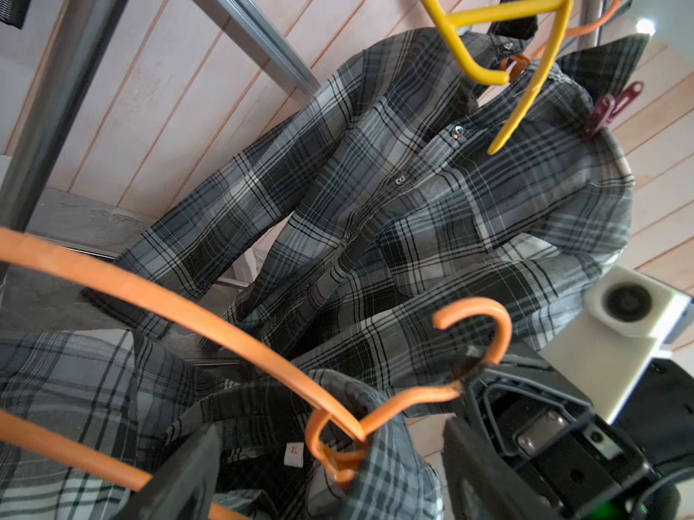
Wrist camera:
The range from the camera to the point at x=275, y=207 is 44 centimetres.
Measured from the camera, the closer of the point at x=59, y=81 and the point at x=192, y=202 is the point at x=59, y=81.
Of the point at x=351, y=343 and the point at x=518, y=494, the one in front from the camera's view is the point at x=518, y=494.
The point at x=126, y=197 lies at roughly 50 centimetres from the camera.
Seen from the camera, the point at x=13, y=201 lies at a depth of 22 centimetres.
